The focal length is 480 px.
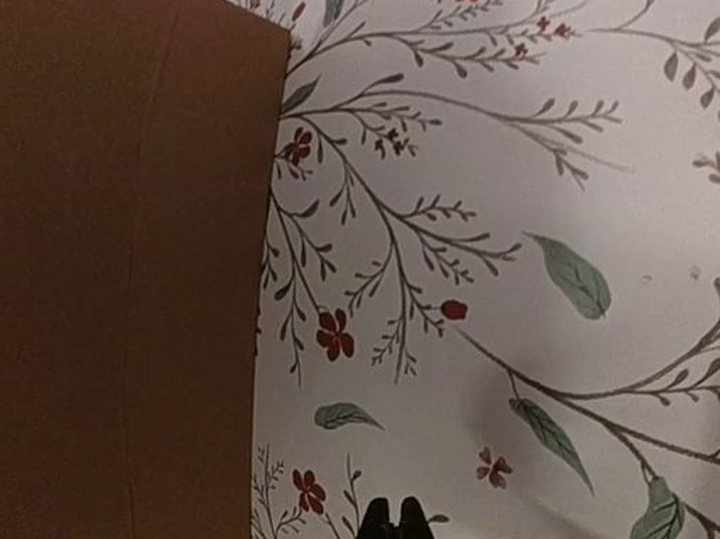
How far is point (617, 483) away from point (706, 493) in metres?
0.022

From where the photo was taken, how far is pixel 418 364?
0.136m

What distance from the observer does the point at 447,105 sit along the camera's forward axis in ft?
0.436

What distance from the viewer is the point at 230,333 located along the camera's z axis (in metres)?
0.181

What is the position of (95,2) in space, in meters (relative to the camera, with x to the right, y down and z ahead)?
(-0.083, -0.083, 0.117)

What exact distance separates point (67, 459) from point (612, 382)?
0.160 m

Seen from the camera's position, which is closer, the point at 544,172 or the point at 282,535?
the point at 544,172

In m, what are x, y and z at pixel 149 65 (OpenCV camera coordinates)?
(-0.071, -0.067, 0.139)

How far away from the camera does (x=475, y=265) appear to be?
4.90 inches

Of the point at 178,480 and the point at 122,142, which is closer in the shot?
the point at 122,142

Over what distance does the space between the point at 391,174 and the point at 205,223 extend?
2.77 inches

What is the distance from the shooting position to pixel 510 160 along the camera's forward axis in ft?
0.388

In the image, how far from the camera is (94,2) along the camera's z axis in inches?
4.61

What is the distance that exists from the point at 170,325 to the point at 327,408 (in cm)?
6.2

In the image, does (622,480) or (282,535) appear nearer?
(622,480)

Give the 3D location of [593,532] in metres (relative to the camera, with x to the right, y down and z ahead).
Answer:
(0.056, 0.065, 0.095)

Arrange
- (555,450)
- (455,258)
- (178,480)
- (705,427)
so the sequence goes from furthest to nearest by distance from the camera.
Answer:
(178,480) → (455,258) → (555,450) → (705,427)

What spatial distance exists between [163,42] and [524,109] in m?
0.119

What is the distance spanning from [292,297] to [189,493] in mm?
90

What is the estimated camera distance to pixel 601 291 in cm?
10.0

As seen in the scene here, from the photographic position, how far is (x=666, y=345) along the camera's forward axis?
3.48 inches

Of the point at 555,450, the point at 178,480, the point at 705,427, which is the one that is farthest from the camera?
the point at 178,480

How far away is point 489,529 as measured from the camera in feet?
0.378
